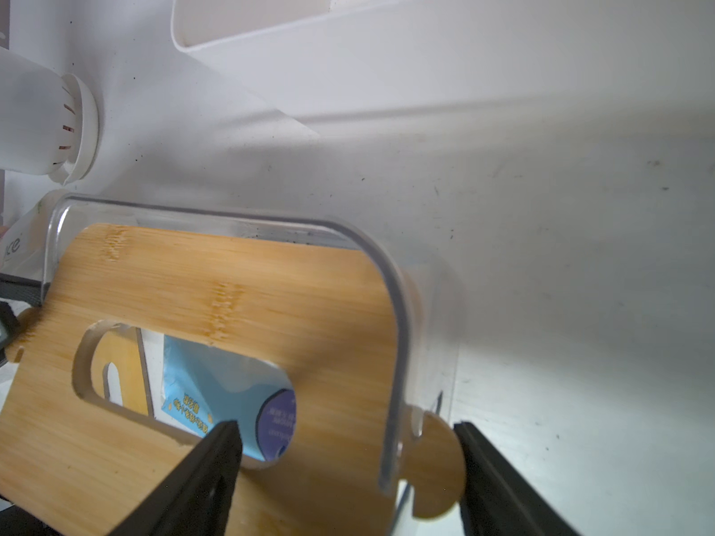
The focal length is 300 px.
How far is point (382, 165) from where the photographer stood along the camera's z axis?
0.580 ft

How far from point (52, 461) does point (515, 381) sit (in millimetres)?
200

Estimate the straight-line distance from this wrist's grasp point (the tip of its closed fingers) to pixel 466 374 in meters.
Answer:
0.09

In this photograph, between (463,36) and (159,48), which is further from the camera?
(159,48)

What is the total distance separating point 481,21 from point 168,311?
13.3 centimetres

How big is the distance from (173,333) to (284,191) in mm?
124

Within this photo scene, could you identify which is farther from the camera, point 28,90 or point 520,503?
point 28,90

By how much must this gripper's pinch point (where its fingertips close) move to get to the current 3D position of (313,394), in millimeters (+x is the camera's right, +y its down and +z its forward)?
(-9, -15, -7)

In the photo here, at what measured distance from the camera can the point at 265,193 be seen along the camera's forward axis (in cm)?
21.7

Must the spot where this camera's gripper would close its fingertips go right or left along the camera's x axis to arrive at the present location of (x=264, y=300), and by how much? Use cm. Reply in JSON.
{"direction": "left", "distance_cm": 2.7}

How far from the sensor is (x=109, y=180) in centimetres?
31.8

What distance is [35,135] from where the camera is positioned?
0.937 feet

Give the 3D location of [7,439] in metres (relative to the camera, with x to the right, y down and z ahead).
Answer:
(-0.151, 0.069, 0.122)

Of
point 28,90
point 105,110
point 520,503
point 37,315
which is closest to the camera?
point 520,503

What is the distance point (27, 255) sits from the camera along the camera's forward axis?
9.33 inches

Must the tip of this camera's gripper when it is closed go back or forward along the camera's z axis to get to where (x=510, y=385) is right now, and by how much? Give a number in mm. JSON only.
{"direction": "forward", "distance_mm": 53}

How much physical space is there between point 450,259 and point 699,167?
9.6cm

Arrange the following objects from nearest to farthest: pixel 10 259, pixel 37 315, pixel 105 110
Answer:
pixel 37 315, pixel 10 259, pixel 105 110

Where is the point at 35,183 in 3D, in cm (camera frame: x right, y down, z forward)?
(-47.0, -11.5, 41.4)

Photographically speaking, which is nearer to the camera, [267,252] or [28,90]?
[267,252]

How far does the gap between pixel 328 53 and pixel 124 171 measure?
1.029ft

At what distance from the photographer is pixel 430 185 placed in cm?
16.5

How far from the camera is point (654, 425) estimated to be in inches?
5.00

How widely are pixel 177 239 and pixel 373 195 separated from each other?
107mm

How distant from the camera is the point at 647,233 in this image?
0.13 m

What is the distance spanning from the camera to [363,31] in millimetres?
86

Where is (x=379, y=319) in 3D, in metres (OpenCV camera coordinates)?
(0.006, 0.014, 0.088)
